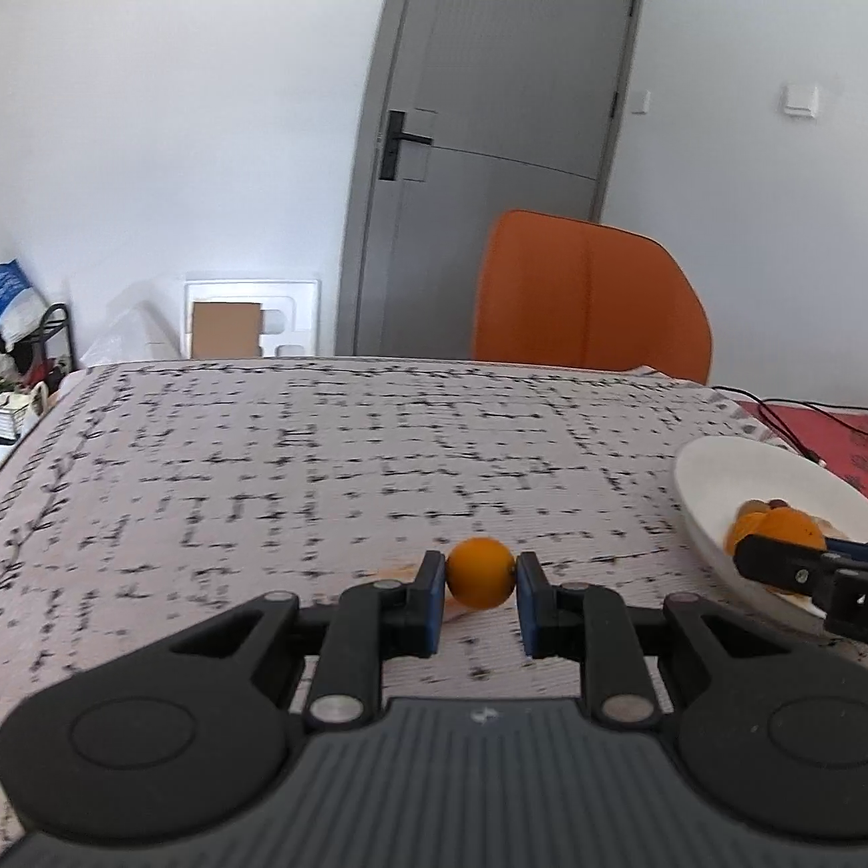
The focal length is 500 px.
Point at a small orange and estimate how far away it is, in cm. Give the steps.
Location: (479, 565)
Opposite edges: (480, 537), (480, 609)
Size in the image = 609 - 537 = 72 px
Physical size ≈ 2.2 cm
Distance from the camera = focal length × physical size / size in the image = 500 × 2.2 / 72 = 15.3 cm
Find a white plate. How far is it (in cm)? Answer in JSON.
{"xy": [720, 474], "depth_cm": 33.2}
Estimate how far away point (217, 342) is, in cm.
142.2
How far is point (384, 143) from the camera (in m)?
1.32
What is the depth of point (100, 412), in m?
0.30
